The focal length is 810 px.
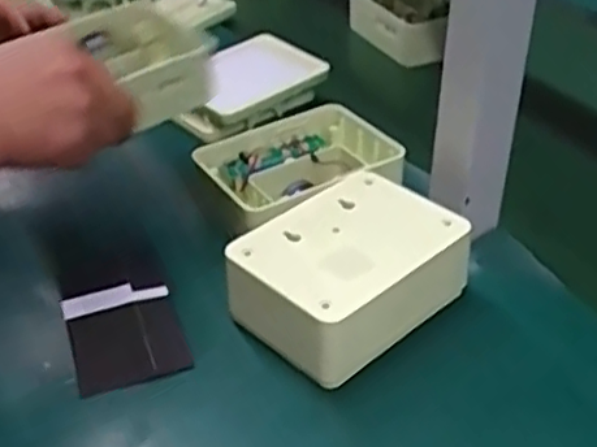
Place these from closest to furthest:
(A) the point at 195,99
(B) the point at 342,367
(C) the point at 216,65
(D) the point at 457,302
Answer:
(B) the point at 342,367 → (D) the point at 457,302 → (A) the point at 195,99 → (C) the point at 216,65

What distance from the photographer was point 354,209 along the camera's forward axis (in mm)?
556

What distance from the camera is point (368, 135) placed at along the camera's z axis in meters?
0.666

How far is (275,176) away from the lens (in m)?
0.637

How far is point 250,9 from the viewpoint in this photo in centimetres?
98.9

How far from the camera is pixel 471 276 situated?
562 mm

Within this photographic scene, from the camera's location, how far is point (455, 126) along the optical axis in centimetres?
55.1

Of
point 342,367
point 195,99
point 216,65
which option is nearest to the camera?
point 342,367

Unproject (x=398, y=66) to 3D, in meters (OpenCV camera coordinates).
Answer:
(0.109, -0.171, 0.885)

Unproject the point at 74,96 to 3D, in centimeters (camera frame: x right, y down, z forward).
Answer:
(-14.7, -8.4, 52.8)

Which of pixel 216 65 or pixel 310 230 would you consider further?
pixel 216 65

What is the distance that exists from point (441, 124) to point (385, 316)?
0.148 m

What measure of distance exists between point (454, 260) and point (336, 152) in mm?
160

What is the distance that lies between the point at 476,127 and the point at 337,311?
6.48 inches

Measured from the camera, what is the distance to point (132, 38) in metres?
0.611

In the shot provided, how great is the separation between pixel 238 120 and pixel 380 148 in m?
0.140

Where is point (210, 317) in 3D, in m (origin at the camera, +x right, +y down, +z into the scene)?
(-0.060, 0.064, 0.549)

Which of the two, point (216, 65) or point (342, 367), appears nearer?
point (342, 367)

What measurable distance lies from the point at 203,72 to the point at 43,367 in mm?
260

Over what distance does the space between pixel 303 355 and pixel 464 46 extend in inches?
8.58

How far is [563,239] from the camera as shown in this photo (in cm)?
57.7

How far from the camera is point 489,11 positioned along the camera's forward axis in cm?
49.7

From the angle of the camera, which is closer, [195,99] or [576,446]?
[576,446]
